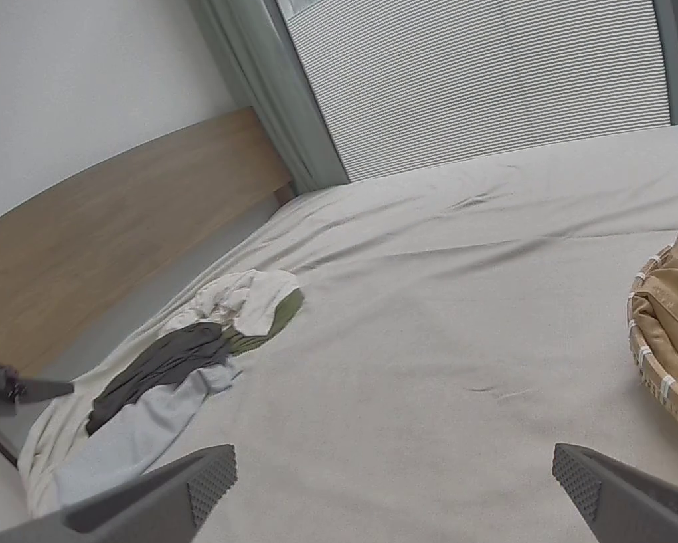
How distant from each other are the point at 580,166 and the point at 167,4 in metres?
1.686

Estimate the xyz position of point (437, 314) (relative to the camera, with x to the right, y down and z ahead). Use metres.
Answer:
(0.137, 0.060, 0.468)

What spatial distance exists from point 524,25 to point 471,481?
1295mm

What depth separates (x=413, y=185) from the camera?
106.6cm

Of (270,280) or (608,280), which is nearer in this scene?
(608,280)

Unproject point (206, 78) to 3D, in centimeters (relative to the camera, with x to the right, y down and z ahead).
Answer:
(-60.3, -83.8, 137.4)

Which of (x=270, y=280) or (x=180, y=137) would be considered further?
(x=180, y=137)

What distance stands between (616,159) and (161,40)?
65.03 inches

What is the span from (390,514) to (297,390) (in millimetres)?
235

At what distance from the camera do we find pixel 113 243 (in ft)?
3.240

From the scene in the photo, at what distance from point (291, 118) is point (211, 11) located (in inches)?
23.96

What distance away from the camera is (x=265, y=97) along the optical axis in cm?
138.0

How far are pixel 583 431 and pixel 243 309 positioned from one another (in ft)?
1.987

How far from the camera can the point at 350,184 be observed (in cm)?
141.2

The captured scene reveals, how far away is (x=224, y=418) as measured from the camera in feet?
1.587

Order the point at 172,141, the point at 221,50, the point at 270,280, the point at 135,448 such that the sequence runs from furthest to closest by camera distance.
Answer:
the point at 221,50, the point at 172,141, the point at 270,280, the point at 135,448

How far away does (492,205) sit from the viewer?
69.2 cm

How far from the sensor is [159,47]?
46.94 inches

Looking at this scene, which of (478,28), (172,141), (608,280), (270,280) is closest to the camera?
(608,280)

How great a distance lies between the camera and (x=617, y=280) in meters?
0.349

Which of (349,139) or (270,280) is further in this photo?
(349,139)

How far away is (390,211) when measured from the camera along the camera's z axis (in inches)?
35.96

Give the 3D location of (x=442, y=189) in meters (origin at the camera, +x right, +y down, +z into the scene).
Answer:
(0.284, -0.229, 0.914)
